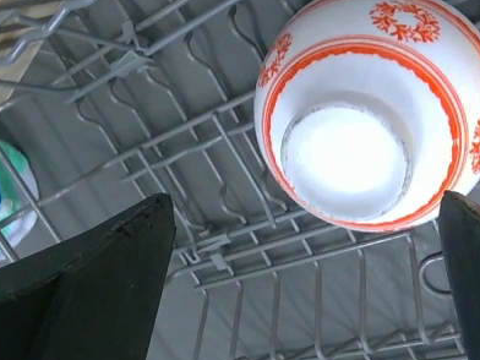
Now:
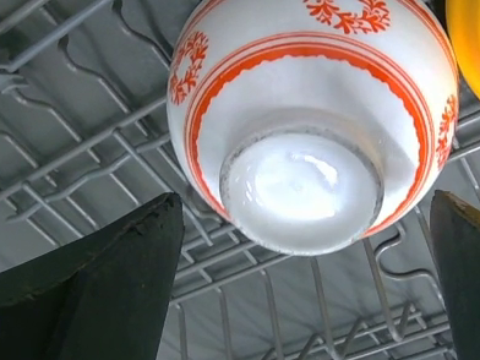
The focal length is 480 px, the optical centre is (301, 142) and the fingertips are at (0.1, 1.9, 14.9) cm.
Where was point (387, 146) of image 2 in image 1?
[422, 135]
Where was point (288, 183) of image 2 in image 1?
[334, 151]
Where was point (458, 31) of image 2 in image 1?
out of view
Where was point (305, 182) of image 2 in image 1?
[348, 151]
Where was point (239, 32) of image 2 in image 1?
[316, 33]
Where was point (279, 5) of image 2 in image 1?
[351, 15]
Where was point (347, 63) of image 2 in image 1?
[395, 62]
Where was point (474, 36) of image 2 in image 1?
out of view
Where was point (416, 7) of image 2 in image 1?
[467, 30]
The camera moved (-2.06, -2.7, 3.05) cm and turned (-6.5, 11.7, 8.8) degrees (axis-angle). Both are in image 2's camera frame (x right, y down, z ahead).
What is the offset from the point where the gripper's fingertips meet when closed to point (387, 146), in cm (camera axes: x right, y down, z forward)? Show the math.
Match in image 1: (422, 135)
Lens distortion: small
With the camera's turn undone = (422, 135) rotated by (6.5, -11.7, -8.8) degrees = (316, 71)
Shift in y = 71 − 146 = -75 px
Pixels from centre = 71 − 142 = -71 px
Depth = (focal length × move down − pixels from centre × move ahead) / shift = (480 × (-2.7) − (-71) × 3.05) / (-75) = (-1296 − (-216.55)) / (-75) = -1079.45 / (-75) = 14.4 cm
Right of the camera = (x − centre x) × depth / focal length = (387 − 301) × 14.4 / 480 = 2.6 cm
Down from the camera = (y − centre y) × depth / focal length = (146 − 142) × 14.4 / 480 = 0.1 cm
Offset = (right, down, depth) − fingertips = (2.6, 0.1, 14.4) − (0.1, 1.9, 14.9) = (2.5, -1.8, -0.5) cm
Between the fingers? maybe
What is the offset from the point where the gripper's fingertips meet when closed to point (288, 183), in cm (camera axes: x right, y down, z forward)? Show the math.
Match in image 1: (334, 151)
Lens distortion: small
With the camera's turn undone = (334, 151) rotated by (6.5, -11.7, -8.8) degrees = (233, 99)
Shift in y = 99 − 183 = -84 px
Pixels from centre = 99 − 142 = -43 px
Depth = (focal length × move down − pixels from centre × move ahead) / shift = (480 × (-2.7) − (-43) × 3.05) / (-84) = (-1296 − (-131.15)) / (-84) = -1164.85 / (-84) = 13.9 cm
Right of the camera = (x − centre x) × depth / focal length = (288 − 301) × 13.9 / 480 = -0.4 cm
Down from the camera = (y − centre y) × depth / focal length = (183 − 142) × 13.9 / 480 = 1.2 cm
Offset = (right, down, depth) − fingertips = (-0.4, 1.2, 13.9) − (0.1, 1.9, 14.9) = (-0.5, -0.7, -1.0) cm
Between the fingers? maybe
